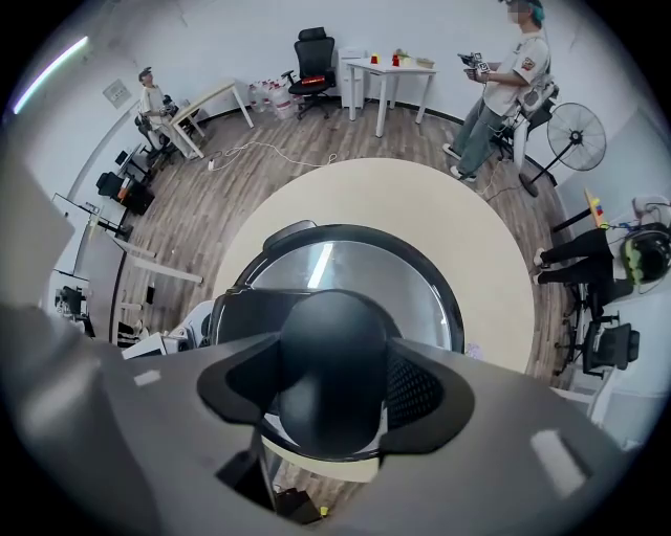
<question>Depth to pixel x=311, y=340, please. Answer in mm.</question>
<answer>About 98 mm from the camera.</answer>
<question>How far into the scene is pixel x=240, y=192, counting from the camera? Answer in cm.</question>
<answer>The camera is 149.8 cm from pixel x=240, y=192.</answer>
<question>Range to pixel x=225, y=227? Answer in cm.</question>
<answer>Pixel x=225, y=227 sits about 138.2 cm away.</answer>
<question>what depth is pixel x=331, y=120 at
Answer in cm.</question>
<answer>Around 172.7 cm.</answer>
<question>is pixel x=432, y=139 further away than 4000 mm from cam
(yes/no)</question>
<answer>No.</answer>
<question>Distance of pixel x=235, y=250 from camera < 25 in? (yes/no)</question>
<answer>Yes.</answer>
